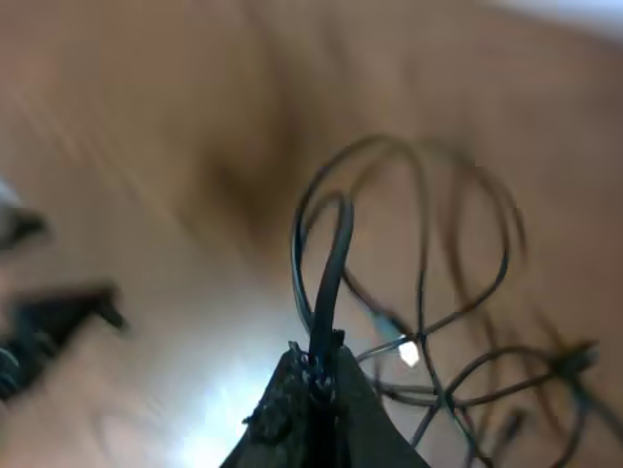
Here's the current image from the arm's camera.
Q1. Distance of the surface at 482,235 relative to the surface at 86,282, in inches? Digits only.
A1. 16.9

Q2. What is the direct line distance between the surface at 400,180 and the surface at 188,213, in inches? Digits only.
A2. 9.0

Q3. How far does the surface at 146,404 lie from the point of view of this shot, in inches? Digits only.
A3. 17.1

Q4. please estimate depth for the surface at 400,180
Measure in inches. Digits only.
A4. 15.9

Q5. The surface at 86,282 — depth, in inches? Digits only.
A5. 18.9

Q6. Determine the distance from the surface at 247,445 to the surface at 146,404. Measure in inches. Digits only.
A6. 17.0

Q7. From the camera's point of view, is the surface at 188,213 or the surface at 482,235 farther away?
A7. surface at 188,213

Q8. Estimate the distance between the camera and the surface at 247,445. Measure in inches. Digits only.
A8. 2.4

